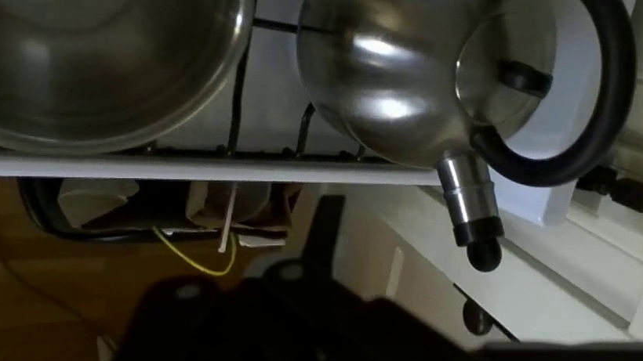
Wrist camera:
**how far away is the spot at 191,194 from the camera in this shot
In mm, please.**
721 mm.

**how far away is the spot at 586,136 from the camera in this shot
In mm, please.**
302 mm.

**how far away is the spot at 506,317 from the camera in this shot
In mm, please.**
672 mm.

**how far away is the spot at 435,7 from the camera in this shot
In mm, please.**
359 mm.

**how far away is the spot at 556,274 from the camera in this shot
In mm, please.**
622 mm.

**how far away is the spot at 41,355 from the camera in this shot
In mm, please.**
1487 mm.

